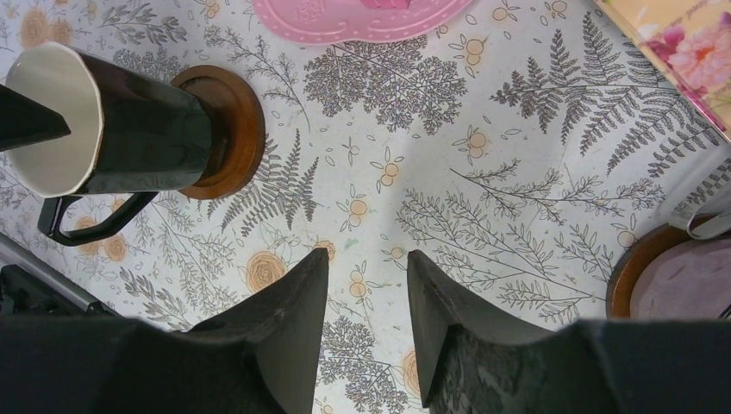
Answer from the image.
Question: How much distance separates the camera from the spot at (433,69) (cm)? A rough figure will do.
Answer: 25 cm.

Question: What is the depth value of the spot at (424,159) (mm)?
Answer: 255 mm.

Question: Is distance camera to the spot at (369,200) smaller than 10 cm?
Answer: No.

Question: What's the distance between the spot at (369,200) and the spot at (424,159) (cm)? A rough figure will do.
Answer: 5 cm.

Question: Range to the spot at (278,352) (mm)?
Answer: 70 mm.

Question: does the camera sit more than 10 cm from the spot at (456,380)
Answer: No.

